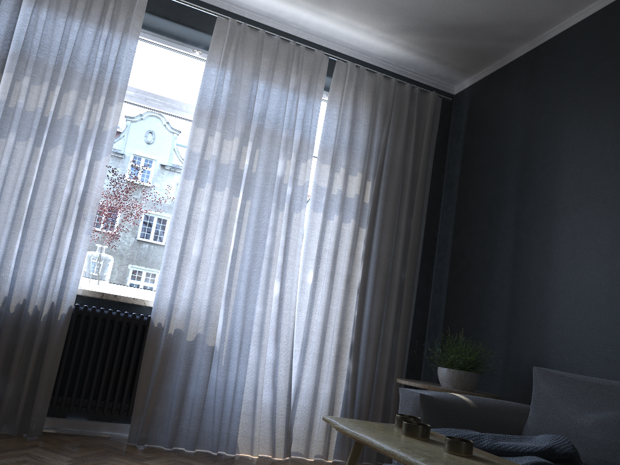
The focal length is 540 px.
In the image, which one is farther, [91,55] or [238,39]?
[238,39]

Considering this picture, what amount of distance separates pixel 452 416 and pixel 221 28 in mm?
2805

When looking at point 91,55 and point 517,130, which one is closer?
point 91,55

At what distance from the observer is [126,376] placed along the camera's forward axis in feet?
10.5

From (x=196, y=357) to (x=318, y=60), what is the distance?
219 cm

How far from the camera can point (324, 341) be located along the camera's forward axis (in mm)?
3594

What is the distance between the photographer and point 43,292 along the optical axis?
3.02 metres

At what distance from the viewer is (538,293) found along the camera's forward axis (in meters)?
3.19

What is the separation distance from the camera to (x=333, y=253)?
3733mm

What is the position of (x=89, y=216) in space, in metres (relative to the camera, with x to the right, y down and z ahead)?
(-1.30, -0.15, 3.17)

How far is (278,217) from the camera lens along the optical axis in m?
3.54

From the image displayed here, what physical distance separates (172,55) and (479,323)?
286 cm

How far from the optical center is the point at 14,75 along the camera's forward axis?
10.1 ft

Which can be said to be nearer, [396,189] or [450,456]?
[450,456]

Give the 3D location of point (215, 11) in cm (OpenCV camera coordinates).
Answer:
(-67, -162, 380)

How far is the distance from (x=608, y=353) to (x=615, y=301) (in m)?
0.27

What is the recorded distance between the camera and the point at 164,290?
3273mm

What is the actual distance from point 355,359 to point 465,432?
129 centimetres

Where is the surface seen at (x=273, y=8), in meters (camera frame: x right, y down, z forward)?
(-0.26, -1.65, 3.82)

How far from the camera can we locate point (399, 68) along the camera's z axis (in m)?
4.30

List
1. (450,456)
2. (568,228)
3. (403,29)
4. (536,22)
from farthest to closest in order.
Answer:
(403,29), (536,22), (568,228), (450,456)

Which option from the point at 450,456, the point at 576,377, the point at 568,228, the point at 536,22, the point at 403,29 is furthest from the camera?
the point at 403,29

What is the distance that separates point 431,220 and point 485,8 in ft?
5.17
